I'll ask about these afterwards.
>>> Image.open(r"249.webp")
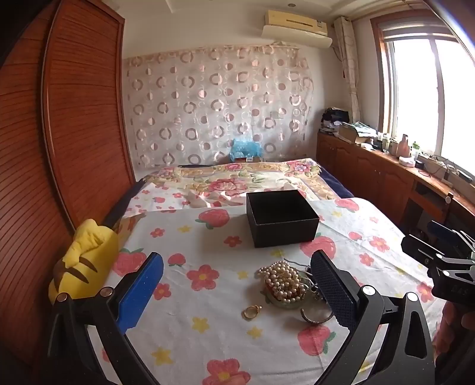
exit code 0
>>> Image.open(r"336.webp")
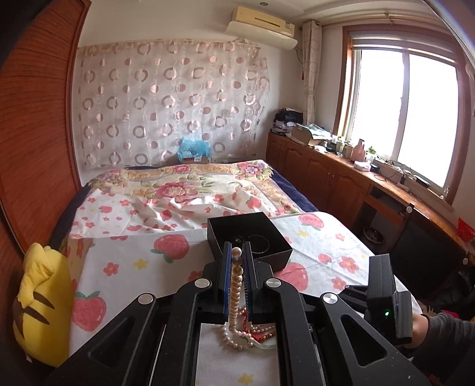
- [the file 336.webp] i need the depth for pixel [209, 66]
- 160.3 cm
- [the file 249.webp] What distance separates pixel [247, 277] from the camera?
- 28.4 cm
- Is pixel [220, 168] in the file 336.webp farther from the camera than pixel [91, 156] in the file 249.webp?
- yes
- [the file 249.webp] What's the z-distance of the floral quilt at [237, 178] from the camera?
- 136.5 cm
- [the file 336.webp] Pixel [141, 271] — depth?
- 29.2 cm
